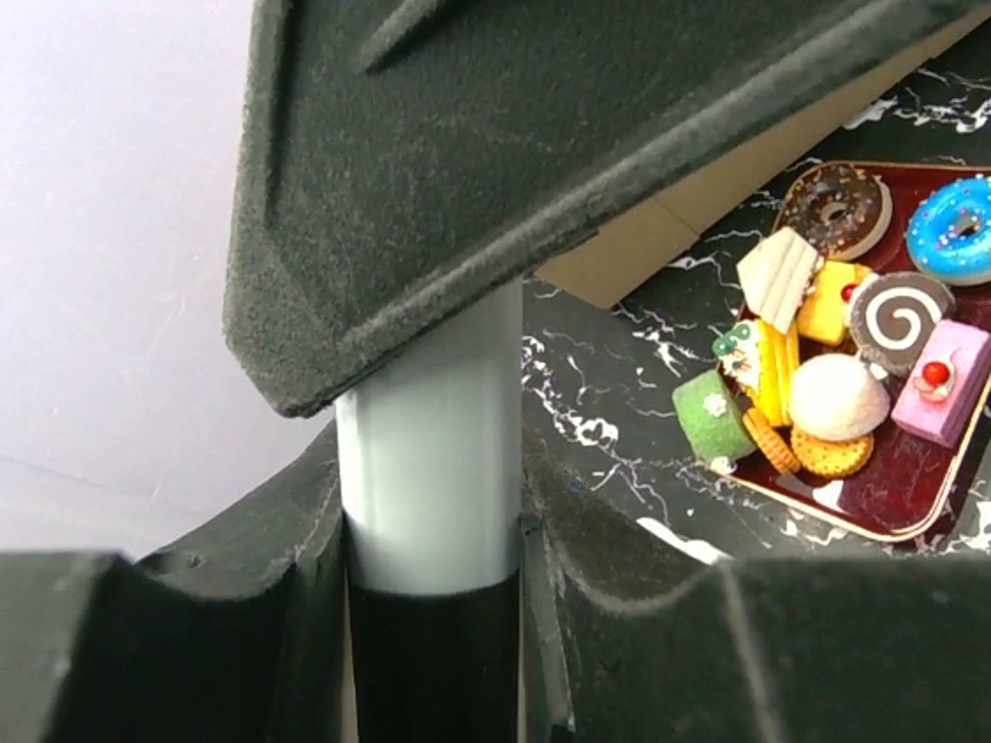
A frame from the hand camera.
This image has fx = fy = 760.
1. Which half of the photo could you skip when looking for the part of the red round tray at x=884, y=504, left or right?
left
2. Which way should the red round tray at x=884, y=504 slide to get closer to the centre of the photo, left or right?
left
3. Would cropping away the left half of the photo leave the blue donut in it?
yes
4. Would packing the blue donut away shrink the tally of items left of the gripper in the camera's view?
no
